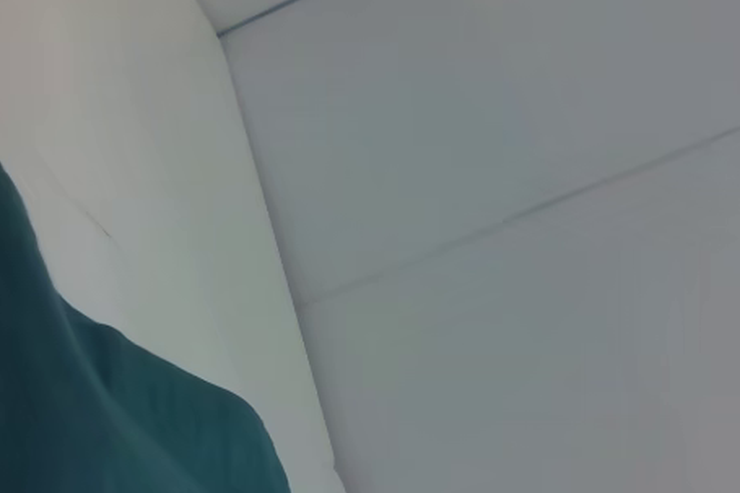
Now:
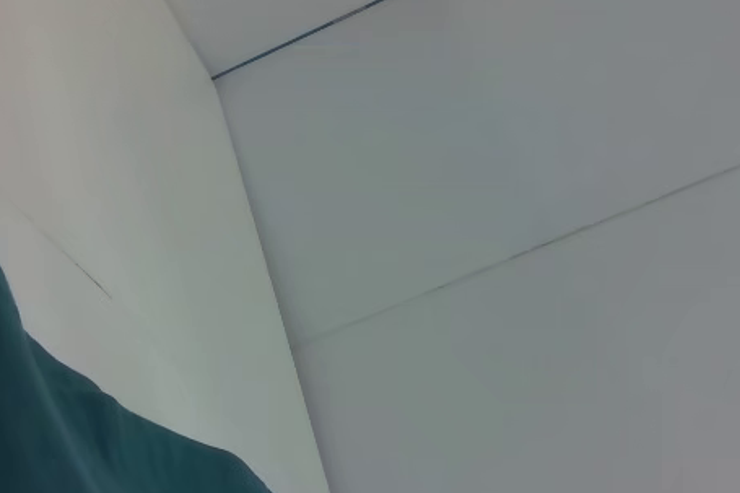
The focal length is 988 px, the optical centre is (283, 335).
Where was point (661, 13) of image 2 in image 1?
out of view
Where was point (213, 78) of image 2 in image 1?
[219, 35]
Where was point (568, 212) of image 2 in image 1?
[572, 173]
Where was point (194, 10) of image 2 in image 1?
out of view
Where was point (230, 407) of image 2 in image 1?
[235, 360]
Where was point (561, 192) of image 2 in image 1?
[566, 154]
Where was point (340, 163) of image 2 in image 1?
[346, 122]
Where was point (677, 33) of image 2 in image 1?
out of view
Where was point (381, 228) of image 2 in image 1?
[385, 188]
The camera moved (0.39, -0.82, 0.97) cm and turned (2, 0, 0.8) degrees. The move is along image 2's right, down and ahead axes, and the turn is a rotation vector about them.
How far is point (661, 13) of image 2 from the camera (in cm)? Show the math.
In image 1: out of view, so can't triangulate
Depth by eye ≈ 102.4 cm
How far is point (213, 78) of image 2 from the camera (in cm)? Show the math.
In image 1: (219, 35)
Lens distortion: small
Corrected for the turn = (219, 35) rotated by (-2, 0, -0.8) degrees = (216, 73)
Shift in y = 73 - 78 = -5 px, too small to triangulate
Depth by eye ≈ 115.5 cm
